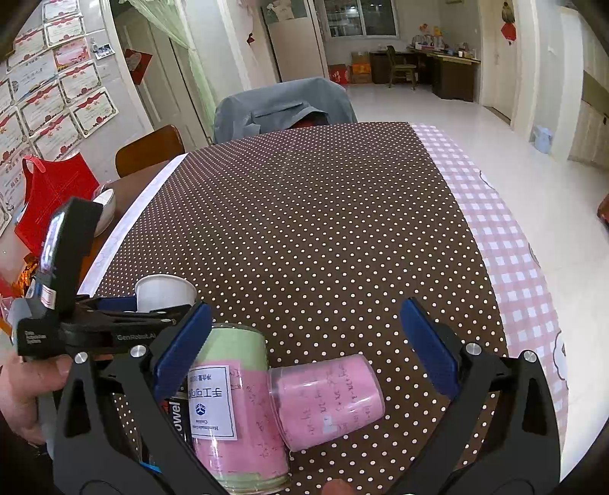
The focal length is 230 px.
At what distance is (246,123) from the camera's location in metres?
0.738

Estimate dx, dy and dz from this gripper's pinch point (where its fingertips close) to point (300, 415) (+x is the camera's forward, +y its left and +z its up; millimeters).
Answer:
(-16, 4, -73)

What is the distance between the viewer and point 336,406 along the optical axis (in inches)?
4.56

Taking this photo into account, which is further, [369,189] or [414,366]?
[369,189]

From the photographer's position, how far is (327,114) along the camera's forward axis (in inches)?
26.34

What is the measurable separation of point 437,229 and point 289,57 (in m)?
3.586

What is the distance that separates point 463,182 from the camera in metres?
0.305

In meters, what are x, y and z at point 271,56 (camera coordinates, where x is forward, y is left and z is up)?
(2.604, 0.468, 2.541)

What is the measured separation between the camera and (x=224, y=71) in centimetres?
165.7

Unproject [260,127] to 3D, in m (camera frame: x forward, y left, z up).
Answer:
(0.731, 0.148, 0.370)

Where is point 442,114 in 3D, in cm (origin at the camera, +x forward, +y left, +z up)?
(222.9, -167.7, 149.1)

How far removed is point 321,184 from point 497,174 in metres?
1.829

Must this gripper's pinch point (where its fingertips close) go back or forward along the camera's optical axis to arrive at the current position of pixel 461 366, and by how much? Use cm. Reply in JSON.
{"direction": "back", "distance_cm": 7.0}

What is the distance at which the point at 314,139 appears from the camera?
0.480m

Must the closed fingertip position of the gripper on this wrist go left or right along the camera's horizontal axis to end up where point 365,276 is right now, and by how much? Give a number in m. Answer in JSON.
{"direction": "right", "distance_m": 0.062}

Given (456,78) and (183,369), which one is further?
(456,78)

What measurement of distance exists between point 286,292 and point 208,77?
88.23 inches

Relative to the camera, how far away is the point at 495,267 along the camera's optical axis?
20.2 cm

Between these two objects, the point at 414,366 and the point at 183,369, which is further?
the point at 414,366

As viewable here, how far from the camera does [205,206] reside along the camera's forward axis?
15.23 inches

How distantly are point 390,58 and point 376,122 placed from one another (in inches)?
153.89

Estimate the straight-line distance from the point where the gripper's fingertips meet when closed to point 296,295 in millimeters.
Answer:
109

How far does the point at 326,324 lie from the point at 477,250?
0.192 m

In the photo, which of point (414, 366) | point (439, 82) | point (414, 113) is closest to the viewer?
point (414, 366)

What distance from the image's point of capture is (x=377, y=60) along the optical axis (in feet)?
10.279

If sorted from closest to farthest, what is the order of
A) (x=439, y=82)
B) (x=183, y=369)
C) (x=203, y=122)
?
1. (x=183, y=369)
2. (x=203, y=122)
3. (x=439, y=82)

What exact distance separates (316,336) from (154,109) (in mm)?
2428
